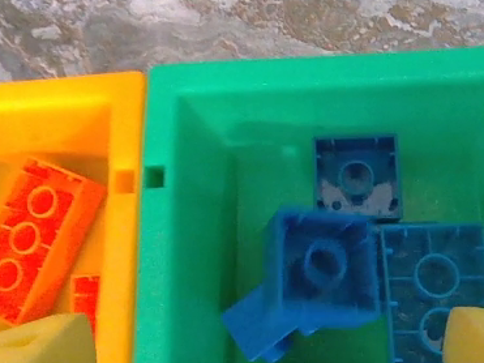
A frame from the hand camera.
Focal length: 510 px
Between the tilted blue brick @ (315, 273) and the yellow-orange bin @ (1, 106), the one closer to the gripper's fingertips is the tilted blue brick.
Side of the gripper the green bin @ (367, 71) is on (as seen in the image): right
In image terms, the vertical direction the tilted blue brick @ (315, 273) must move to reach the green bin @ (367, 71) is up.
